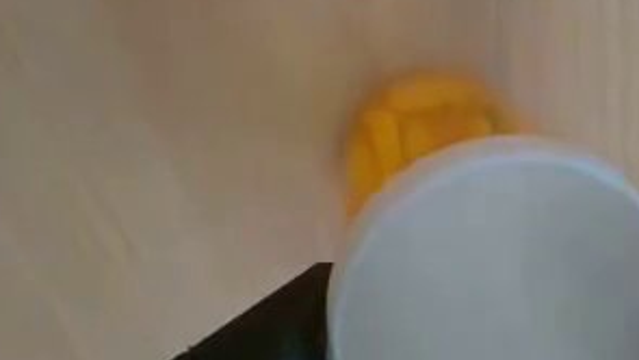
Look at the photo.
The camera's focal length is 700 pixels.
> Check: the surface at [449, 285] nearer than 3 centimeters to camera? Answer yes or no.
no
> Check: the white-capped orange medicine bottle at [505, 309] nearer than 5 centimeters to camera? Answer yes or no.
no
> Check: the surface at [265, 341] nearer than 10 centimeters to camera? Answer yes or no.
yes
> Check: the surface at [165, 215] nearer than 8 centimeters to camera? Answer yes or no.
no
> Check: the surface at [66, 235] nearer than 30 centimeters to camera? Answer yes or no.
yes
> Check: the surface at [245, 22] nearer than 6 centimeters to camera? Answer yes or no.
no
